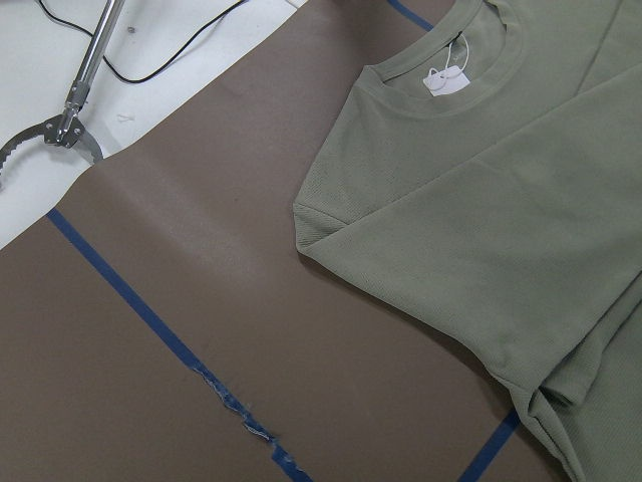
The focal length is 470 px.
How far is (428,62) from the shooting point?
471mm

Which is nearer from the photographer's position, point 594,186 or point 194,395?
point 194,395

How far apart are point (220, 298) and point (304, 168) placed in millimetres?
141

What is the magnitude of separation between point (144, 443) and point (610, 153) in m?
0.461

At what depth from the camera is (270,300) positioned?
1.247 ft

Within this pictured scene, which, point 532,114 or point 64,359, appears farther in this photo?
point 532,114

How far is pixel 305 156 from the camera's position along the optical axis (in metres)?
0.433

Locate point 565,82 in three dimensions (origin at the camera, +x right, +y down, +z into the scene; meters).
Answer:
(0.240, -0.158, 0.458)

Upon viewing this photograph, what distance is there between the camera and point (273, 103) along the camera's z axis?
17.94 inches

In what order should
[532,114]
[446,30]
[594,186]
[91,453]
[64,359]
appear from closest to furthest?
[91,453]
[64,359]
[594,186]
[532,114]
[446,30]

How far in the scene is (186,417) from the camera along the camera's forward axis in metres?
0.347

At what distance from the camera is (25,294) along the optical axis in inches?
15.18

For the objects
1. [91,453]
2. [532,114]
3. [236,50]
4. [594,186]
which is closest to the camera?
[91,453]

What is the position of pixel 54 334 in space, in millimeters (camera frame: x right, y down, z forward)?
(-213, 73, 372)

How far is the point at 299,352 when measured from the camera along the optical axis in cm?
36.4

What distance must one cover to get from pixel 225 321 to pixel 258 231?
82mm

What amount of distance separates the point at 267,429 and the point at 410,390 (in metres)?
0.110

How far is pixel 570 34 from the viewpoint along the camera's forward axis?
18.96 inches

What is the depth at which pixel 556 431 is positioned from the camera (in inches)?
12.91

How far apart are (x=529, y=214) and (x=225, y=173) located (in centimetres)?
27.2

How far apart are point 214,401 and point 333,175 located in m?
0.214

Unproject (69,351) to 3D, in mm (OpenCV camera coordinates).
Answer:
(-198, 85, 367)

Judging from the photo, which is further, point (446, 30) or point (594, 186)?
point (446, 30)
